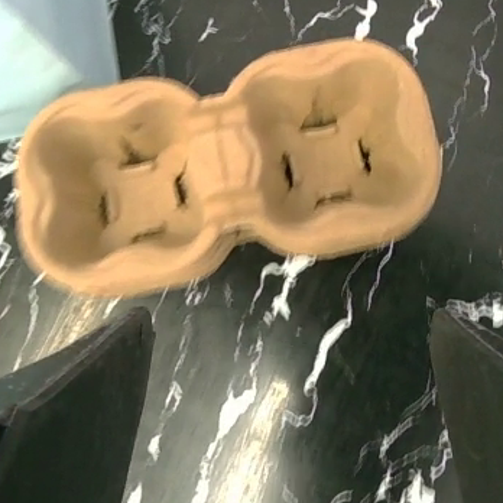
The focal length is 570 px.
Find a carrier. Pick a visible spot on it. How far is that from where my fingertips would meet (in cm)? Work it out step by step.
Where the fingertips would meet: pixel (289, 321), depth ≈ 14.9 cm
Carrier: pixel (226, 184), depth ≈ 28.2 cm
Ahead = object depth - fingertip depth = 28.2 - 14.9 = 13.3 cm
Right of the fingertips ≈ -3.3 cm
Down from the fingertips ≈ -5.1 cm
Distance = √(ahead² + right² + down²) = √(13.3² + (-3.3)² + (-5.1)²) = 14.6 cm
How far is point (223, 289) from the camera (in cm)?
35.5
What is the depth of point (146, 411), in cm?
34.9
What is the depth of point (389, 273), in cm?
35.3
